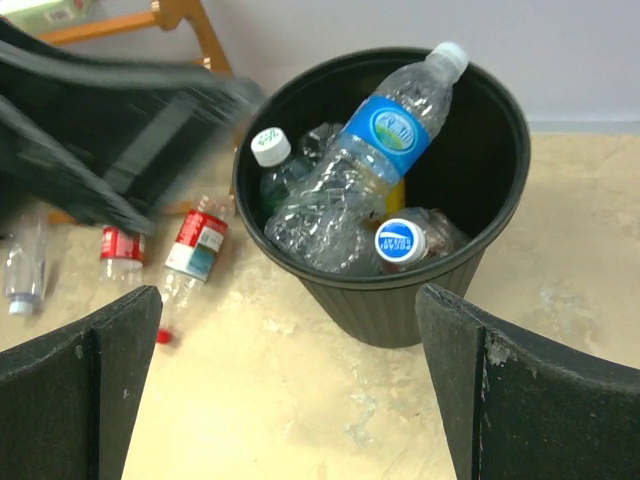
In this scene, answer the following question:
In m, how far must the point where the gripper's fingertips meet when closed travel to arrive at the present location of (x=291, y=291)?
0.460

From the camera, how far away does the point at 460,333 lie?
0.372 ft

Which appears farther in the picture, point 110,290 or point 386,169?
point 110,290

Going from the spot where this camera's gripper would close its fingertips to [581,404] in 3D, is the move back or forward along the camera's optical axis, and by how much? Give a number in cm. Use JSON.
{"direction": "back", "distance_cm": 8.1}

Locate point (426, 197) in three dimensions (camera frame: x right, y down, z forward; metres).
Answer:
(0.126, -0.050, 0.525)

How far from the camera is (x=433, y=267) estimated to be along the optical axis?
0.294 metres

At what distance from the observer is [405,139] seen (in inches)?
13.22

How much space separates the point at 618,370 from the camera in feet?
0.269

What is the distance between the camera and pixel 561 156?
0.625m

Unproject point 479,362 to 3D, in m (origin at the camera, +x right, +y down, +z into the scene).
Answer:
(0.037, 0.029, 0.103)

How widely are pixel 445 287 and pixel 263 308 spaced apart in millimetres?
309

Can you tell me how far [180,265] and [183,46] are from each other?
310mm

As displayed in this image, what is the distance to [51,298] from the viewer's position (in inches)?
26.89

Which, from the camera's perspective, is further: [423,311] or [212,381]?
[212,381]

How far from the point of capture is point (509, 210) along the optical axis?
0.987ft

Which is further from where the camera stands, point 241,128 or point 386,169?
point 386,169

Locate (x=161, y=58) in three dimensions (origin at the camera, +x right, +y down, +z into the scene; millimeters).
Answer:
(-237, -270, 629)

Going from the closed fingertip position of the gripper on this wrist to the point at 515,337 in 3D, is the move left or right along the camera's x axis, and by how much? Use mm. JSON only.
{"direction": "right", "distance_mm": 54}

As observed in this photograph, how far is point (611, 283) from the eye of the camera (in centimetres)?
52.9

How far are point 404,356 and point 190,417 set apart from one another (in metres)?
0.285

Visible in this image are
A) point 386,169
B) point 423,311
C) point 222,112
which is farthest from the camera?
point 386,169

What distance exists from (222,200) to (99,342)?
1.935 feet

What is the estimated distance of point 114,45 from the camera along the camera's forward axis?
61.1 centimetres

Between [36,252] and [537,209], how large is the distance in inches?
30.38

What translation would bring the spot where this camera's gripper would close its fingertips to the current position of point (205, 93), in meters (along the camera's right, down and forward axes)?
(-0.036, -0.078, 0.026)

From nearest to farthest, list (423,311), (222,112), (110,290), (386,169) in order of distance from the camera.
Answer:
(423,311) < (222,112) < (386,169) < (110,290)

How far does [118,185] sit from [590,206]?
59.9 centimetres
